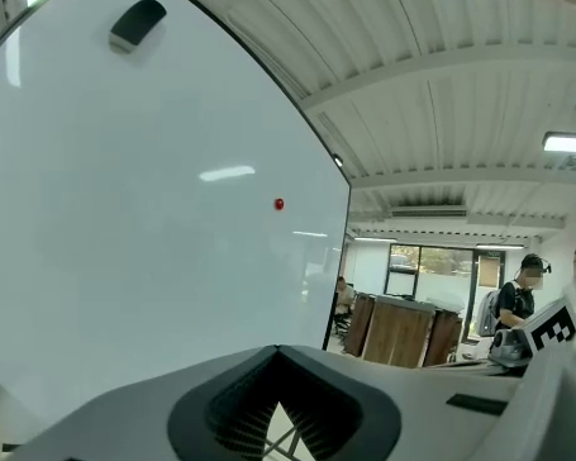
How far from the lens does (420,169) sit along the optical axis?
2.501 meters

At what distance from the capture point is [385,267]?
4091mm

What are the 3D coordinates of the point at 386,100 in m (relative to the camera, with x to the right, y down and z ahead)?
(0.979, -1.309, 1.630)

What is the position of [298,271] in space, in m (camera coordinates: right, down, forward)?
(0.033, 0.134, 0.613)

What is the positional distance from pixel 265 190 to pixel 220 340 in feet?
1.204

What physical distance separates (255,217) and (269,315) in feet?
0.906

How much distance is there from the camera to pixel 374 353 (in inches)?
82.89

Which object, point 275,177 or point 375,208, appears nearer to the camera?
point 275,177

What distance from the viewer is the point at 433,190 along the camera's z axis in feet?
9.359

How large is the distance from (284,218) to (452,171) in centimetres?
303.7

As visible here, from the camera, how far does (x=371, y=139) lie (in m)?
2.240

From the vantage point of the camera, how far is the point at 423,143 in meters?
2.030

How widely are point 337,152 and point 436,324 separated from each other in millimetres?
2638

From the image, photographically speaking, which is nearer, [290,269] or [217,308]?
[217,308]

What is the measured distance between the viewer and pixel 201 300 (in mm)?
331

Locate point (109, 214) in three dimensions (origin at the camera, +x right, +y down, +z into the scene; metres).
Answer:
(-0.247, -0.028, 0.207)

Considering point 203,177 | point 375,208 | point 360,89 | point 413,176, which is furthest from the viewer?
point 375,208

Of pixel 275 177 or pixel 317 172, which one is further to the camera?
pixel 317 172

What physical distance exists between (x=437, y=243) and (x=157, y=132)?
5186 millimetres

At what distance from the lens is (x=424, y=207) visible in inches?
127.94

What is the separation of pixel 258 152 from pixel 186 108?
0.637ft

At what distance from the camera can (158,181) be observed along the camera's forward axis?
26.6 cm

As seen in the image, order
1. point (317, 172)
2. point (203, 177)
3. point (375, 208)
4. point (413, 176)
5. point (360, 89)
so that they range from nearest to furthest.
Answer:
point (203, 177) < point (317, 172) < point (360, 89) < point (413, 176) < point (375, 208)
